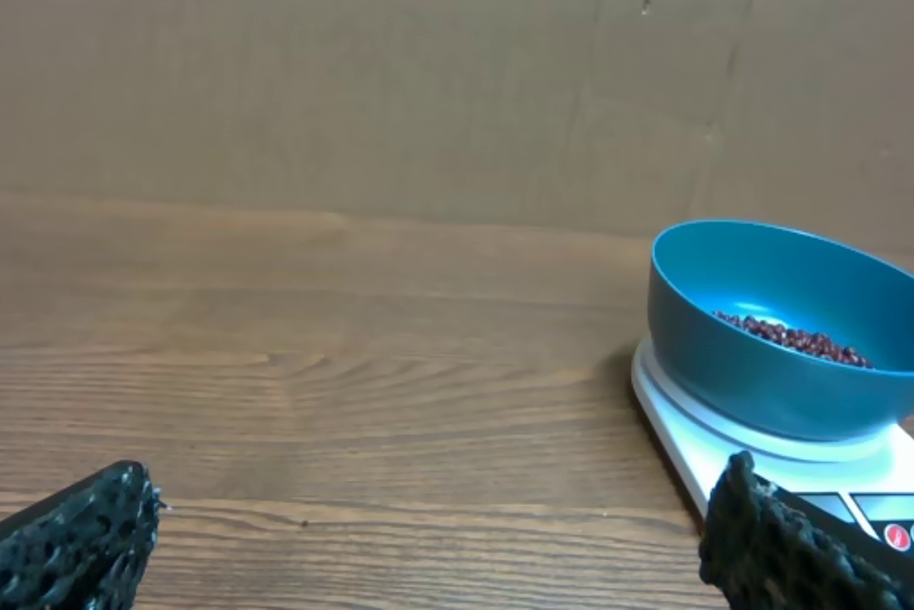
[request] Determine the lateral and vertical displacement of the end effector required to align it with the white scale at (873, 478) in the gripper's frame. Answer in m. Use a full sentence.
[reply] Aligning the claw with the white scale at (873, 478) in the gripper's own frame takes 0.236 meters right and 0.157 meters down.
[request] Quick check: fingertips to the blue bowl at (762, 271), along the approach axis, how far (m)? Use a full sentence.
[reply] In the gripper's forward direction, the gap from the tips to the blue bowl measures 0.300 meters.
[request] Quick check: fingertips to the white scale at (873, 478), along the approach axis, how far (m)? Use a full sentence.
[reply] In the gripper's forward direction, the gap from the tips to the white scale measures 0.166 meters.
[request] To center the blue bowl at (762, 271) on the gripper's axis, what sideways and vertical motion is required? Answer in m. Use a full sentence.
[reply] To line the gripper up with the blue bowl at (762, 271) in its own frame, it should move 0.226 meters right and 0.094 meters down.
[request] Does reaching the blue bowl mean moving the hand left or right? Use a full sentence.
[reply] With respect to the fingers, the blue bowl is located on the right.
